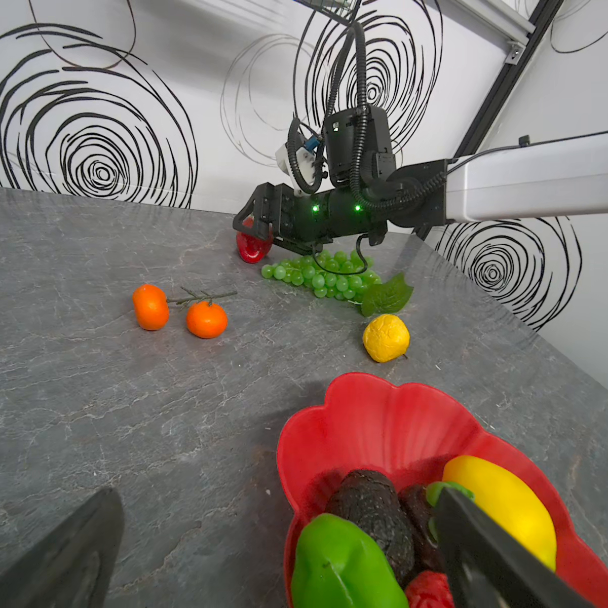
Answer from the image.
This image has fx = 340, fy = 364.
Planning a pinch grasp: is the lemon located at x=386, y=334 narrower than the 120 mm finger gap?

Yes

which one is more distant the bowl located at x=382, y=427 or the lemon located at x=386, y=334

It would be the lemon.

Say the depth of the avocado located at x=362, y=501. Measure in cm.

Estimated at 21.8 cm.

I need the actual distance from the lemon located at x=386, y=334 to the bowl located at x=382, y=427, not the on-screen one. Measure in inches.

approx 4.7 in

